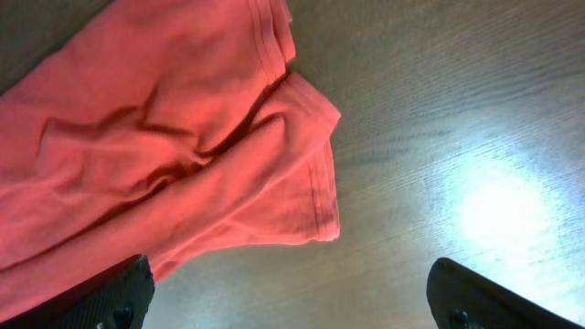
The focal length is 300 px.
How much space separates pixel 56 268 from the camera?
0.973ft

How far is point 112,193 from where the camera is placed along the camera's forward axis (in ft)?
0.907

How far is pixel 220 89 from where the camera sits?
0.238m

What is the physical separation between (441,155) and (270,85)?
15.2cm

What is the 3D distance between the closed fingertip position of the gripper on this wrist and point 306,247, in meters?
0.192

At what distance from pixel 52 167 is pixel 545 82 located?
0.417 m

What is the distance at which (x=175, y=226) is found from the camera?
27.5cm

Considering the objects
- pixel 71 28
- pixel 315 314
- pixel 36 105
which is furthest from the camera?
pixel 315 314

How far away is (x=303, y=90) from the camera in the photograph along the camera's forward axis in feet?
0.766

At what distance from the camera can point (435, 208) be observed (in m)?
0.259

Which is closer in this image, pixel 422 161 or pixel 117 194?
pixel 422 161

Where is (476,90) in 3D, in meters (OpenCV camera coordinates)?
(0.143, -0.055, 0.225)

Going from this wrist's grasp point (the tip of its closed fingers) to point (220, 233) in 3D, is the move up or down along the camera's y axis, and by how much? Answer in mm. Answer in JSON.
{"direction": "down", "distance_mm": 31}

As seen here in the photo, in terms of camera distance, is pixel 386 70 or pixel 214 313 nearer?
pixel 386 70

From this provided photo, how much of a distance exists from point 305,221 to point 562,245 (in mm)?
229

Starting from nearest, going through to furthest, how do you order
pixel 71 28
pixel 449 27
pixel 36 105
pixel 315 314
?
pixel 449 27 → pixel 71 28 → pixel 36 105 → pixel 315 314

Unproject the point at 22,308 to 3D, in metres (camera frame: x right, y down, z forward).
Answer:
(-0.280, 0.152, 0.308)

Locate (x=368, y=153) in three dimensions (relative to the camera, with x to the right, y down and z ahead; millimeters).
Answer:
(66, -8, 247)

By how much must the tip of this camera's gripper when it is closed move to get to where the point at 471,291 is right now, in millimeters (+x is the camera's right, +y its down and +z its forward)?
(46, -3, -21)

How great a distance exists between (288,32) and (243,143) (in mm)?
95

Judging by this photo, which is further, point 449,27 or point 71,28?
point 71,28

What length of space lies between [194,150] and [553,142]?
29.2 centimetres

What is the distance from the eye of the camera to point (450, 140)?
0.783ft

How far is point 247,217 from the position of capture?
0.273 metres

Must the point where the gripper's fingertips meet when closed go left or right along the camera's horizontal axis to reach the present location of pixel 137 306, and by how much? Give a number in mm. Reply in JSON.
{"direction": "left", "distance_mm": 45}

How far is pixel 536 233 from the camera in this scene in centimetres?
25.9

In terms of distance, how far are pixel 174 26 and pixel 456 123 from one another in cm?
23.3
